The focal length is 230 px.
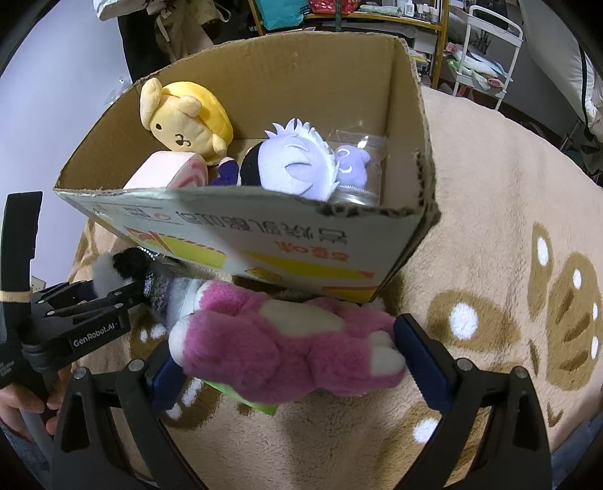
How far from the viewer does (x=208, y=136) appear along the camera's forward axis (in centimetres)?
16.2

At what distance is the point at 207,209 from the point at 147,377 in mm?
61

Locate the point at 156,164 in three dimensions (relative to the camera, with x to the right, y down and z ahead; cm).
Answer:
(-11.7, -6.9, 15.3)

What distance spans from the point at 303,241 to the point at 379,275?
34mm

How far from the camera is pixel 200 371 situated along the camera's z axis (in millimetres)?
70

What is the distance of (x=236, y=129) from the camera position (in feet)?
0.67

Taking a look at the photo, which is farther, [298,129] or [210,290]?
[298,129]

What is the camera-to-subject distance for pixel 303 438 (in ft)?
0.40

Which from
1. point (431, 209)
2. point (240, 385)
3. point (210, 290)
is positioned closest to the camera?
point (431, 209)

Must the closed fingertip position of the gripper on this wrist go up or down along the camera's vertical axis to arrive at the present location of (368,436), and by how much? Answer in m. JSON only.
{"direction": "down", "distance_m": 0.089}

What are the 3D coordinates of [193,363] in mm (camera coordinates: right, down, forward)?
(-38, 40, 69)

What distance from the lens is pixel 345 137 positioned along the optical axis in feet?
0.60

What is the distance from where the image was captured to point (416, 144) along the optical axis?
0.201 ft

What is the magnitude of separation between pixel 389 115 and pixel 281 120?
0.309 ft

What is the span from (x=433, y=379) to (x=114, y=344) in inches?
10.35

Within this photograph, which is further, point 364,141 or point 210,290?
point 364,141

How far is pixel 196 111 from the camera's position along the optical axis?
0.434 ft

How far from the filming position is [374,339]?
95 mm

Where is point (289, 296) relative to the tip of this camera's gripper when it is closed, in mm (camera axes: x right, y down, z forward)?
(-9, -4, 30)

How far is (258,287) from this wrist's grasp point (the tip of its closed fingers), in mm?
48

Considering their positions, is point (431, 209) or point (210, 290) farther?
point (210, 290)

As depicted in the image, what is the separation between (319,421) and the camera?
0.12m

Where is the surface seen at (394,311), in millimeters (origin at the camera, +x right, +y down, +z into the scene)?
(62, 41, 142)

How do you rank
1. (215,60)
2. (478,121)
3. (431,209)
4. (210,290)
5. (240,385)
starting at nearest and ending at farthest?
1. (431,209)
2. (240,385)
3. (210,290)
4. (215,60)
5. (478,121)

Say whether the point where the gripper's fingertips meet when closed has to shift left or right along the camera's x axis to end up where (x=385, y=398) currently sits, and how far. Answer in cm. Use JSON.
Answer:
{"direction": "right", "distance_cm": 5.5}

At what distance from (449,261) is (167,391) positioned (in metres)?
0.19

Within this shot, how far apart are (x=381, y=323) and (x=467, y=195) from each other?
150 mm
